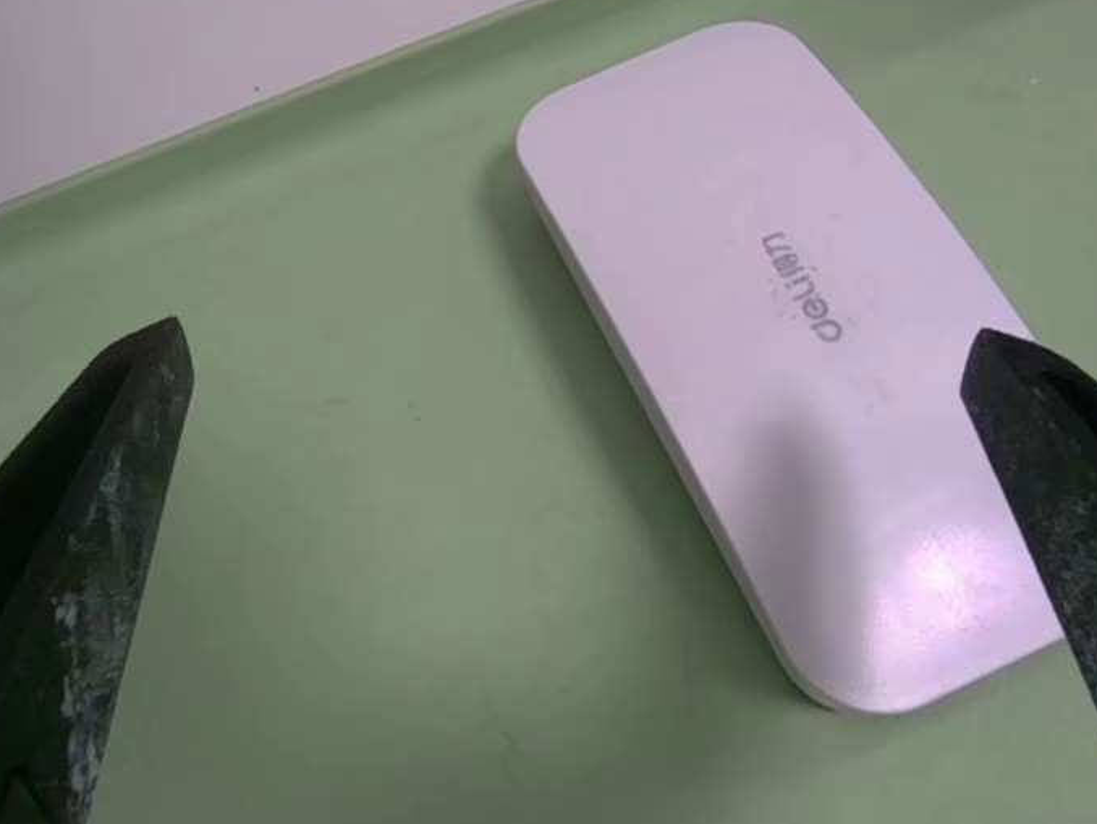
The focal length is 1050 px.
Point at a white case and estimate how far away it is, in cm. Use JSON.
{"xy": [782, 274], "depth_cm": 17.6}
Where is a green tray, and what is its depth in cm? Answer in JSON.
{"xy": [466, 740], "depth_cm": 18.3}
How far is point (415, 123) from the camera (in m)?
0.239
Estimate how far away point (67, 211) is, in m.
0.235
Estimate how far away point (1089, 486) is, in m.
0.096
